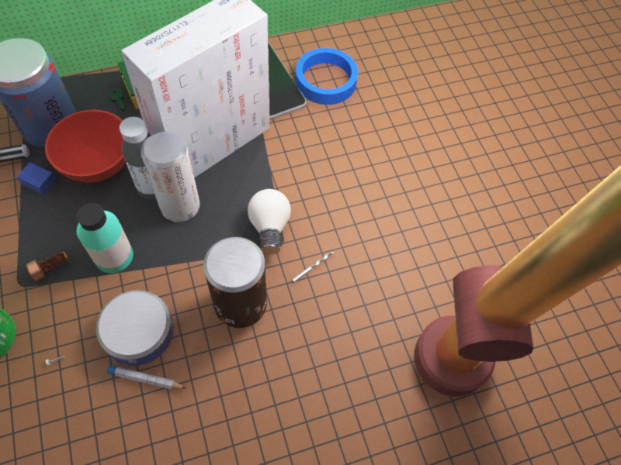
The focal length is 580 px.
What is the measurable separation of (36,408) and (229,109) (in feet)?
1.40

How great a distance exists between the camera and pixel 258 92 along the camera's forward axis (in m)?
0.78

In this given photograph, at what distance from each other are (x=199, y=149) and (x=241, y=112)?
7.5 centimetres

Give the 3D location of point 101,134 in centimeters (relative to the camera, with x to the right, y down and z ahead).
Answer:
(-29.8, -14.0, 83.1)

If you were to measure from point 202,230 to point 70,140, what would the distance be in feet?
0.76

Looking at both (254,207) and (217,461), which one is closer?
(217,461)

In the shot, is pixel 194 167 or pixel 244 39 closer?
pixel 244 39

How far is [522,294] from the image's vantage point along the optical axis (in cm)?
48.4

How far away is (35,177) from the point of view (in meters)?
0.79

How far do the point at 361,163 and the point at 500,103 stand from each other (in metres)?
0.26

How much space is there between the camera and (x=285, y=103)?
882 mm

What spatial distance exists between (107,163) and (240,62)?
25.3 centimetres

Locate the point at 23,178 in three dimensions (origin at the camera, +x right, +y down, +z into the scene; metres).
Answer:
(-0.386, -0.073, 0.785)

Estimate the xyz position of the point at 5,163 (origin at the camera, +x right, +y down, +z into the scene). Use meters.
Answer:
(-0.427, -0.096, 0.817)

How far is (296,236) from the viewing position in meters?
0.78

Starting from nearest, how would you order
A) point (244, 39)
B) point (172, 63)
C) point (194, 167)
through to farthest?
point (172, 63), point (244, 39), point (194, 167)

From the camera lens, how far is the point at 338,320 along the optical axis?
729 millimetres

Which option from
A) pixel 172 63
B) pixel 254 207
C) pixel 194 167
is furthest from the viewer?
pixel 194 167

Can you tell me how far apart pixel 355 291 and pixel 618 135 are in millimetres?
492

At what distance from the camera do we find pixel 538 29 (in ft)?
3.27

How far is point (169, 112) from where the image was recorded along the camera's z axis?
68.5 cm

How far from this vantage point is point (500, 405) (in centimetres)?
68.8
